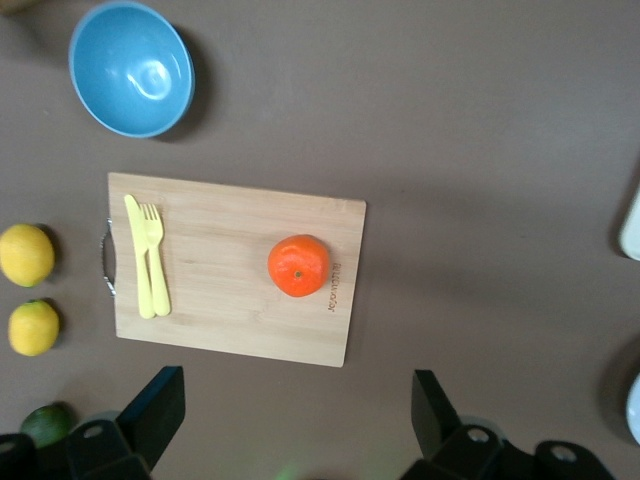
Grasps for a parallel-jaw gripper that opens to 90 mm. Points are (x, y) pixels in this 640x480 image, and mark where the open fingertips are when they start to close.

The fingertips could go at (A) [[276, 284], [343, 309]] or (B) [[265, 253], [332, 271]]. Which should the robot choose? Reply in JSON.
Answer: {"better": "B", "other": "slips"}

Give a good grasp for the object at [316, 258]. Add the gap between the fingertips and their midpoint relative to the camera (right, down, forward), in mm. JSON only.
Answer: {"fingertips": [[264, 250], [333, 273]], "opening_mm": 90, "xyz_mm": [-29, 22, 479]}

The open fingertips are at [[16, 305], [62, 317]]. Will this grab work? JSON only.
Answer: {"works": true}

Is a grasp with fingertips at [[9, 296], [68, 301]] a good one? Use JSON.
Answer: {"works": false, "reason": "slips"}

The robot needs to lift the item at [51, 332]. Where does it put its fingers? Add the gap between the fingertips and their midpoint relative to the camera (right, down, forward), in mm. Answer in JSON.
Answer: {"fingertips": [[23, 297], [55, 350]], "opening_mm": 89, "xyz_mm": [-406, 115, 550]}

